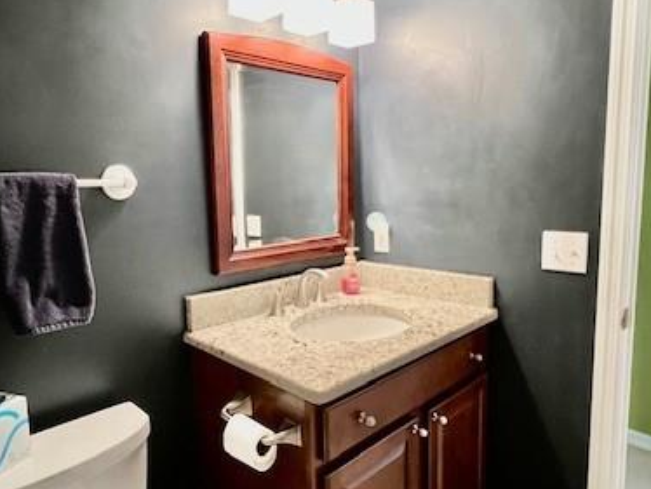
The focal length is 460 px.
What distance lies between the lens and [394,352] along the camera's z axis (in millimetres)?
1162

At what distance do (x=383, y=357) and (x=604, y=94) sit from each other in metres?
0.93

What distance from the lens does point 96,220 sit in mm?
1150

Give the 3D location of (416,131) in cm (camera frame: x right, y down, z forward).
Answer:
(32, -41, 169)

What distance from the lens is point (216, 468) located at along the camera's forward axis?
1.31 meters

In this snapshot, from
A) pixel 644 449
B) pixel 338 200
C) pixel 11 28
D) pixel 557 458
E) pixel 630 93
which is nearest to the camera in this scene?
pixel 11 28

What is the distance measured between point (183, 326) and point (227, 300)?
0.50ft

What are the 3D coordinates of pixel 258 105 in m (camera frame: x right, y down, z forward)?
(-0.23, -0.46, 1.49)

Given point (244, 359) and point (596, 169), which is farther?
point (596, 169)

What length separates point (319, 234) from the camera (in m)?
1.73

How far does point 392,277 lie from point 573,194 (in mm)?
681

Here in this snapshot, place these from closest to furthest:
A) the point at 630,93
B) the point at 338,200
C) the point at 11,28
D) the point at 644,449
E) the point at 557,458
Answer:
the point at 11,28 → the point at 630,93 → the point at 557,458 → the point at 338,200 → the point at 644,449

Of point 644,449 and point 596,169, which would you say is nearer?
point 596,169

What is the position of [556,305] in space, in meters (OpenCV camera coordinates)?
(0.69, 0.19, 1.45)

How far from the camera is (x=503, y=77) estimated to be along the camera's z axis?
57.9 inches

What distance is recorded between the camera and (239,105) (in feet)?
4.69

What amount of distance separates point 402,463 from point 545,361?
0.58m

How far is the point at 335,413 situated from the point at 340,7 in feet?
4.38

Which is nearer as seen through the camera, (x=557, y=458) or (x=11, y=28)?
(x=11, y=28)

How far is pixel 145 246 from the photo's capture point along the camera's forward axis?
1.25m

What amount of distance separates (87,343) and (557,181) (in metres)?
1.40

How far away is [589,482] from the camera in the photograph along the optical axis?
1.42 meters

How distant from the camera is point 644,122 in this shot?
1.29m
